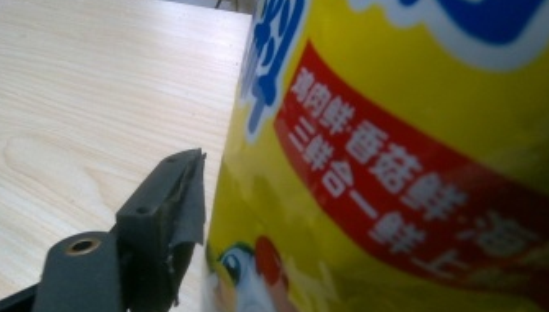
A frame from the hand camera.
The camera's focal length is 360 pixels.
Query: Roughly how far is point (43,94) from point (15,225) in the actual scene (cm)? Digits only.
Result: 15.4
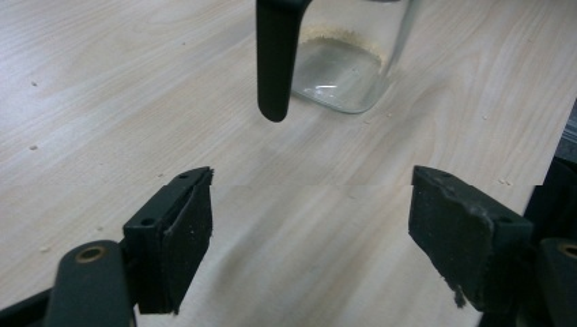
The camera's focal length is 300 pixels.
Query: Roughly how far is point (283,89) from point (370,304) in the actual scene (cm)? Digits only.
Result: 9.3
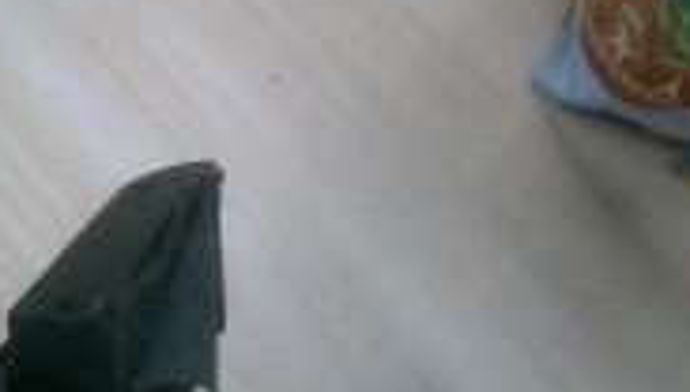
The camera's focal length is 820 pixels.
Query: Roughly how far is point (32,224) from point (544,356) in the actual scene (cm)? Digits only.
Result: 9.6
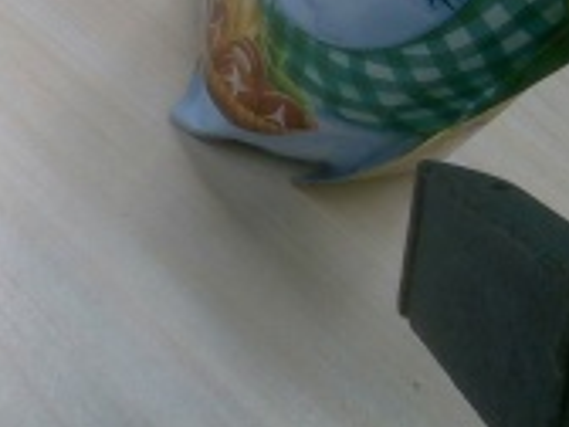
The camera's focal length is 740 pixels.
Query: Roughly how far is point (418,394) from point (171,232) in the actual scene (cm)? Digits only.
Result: 6.7
